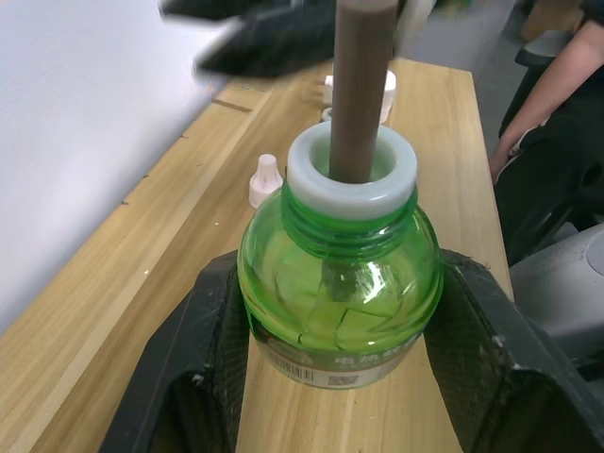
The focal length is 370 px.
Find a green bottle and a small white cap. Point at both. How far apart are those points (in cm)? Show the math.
Green bottle: at (341, 266), depth ≈ 6.5 cm
Small white cap: at (267, 179), depth ≈ 27.4 cm
Gap across the image ≈ 5.0 cm
Depth gap = 27.4 − 6.5 = 20.9 cm
Straight-line distance = √(gap across the image² + depth gap²) = √(5.0² + 20.9²) = 21.5 cm
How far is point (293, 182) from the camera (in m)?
0.062
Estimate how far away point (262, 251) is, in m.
0.071
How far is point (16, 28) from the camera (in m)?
0.190
